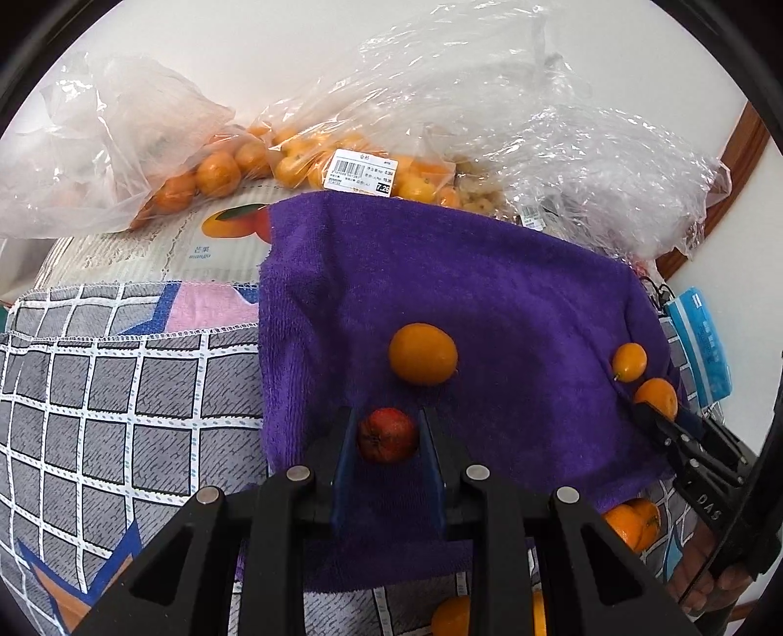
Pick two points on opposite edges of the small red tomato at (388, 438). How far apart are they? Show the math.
Actual size ≈ 2.2 cm
Edges: (388, 407), (388, 463)
Size in the image = 463 - 407 = 56 px
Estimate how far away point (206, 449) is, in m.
0.12
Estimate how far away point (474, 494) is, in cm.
6.9
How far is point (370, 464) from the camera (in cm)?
12.9
